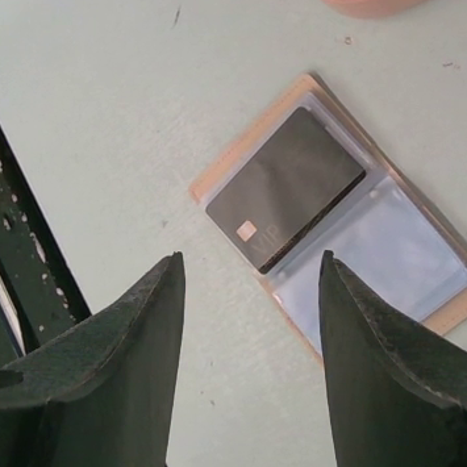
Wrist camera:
Prompt: The black card at (303, 171) — real length?
Response: Best guess, 8.4 cm.

Prompt: teleop here, will the black card at (303, 171) fit between the pads at 4 cm open? (yes/no)
Response: no

Prompt: What is the distance between the camera and the black card at (303, 171)?
Response: 31.7 cm from the camera.

